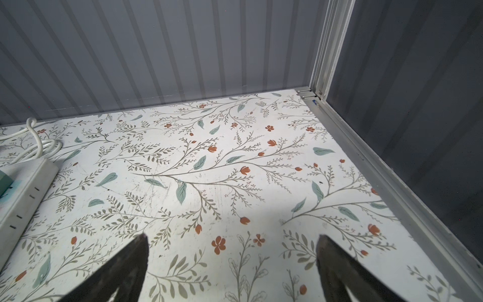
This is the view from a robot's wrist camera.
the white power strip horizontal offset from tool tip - 29.4 cm left
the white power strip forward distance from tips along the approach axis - 14.9 cm
